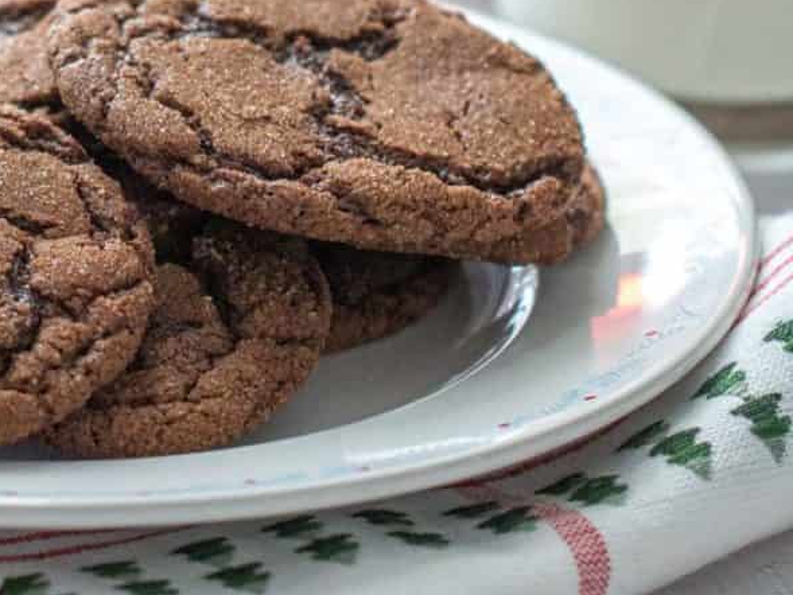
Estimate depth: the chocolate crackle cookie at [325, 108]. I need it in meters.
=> 0.660
